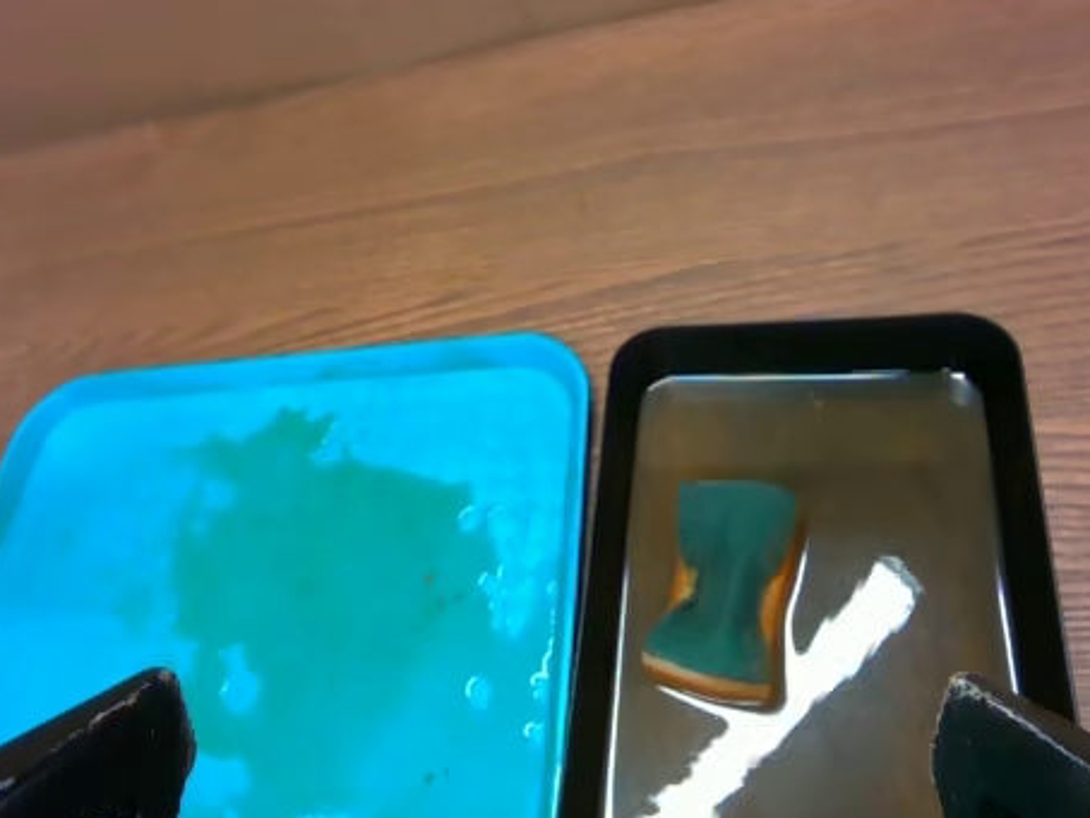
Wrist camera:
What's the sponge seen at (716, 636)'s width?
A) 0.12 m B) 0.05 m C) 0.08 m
B
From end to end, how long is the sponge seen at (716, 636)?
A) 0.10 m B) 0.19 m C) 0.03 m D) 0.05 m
A
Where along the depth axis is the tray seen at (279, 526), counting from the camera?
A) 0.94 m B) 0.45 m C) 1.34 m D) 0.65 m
B
